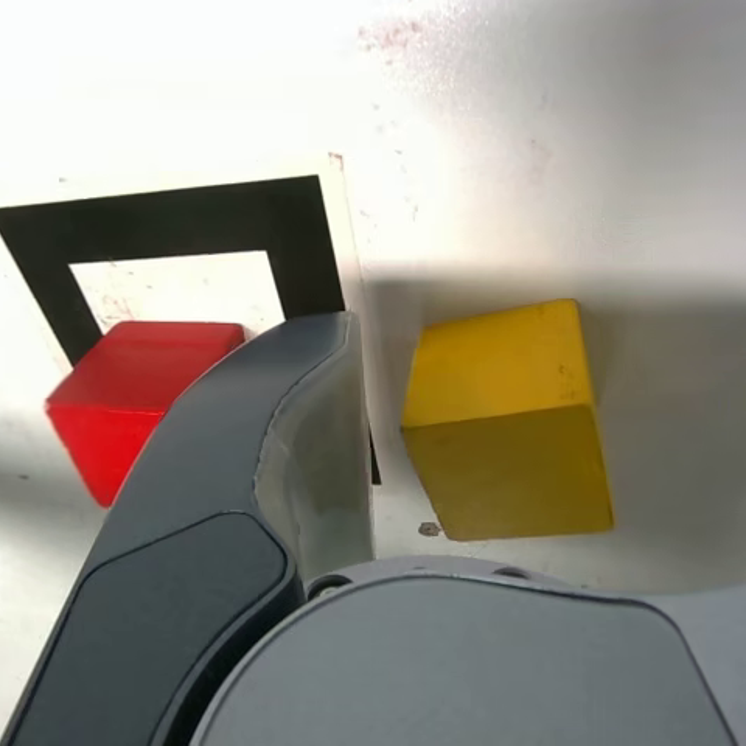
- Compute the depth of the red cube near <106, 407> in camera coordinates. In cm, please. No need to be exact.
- about 15 cm
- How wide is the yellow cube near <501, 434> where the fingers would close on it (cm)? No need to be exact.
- about 4 cm
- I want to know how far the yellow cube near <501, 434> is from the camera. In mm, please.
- about 128 mm
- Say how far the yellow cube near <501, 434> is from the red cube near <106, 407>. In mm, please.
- about 95 mm
